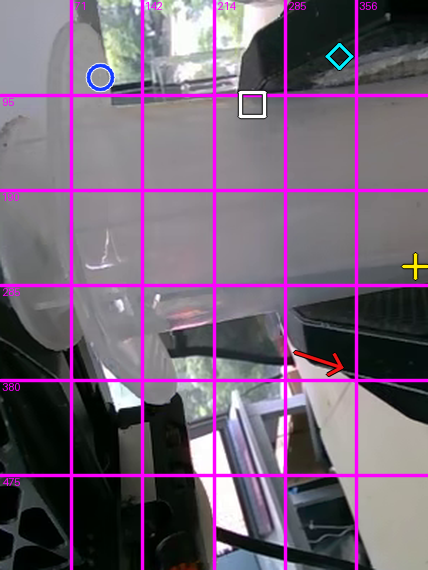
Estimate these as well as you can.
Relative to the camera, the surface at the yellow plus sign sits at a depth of 8 centimetres.
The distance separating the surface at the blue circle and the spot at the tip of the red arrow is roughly 6 centimetres.
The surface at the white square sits 8 centimetres from the camera.
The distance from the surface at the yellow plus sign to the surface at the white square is 3 centimetres.
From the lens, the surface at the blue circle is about 9 centimetres away.
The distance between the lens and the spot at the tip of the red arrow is 7 centimetres.
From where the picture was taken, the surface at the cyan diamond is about 7 centimetres away.
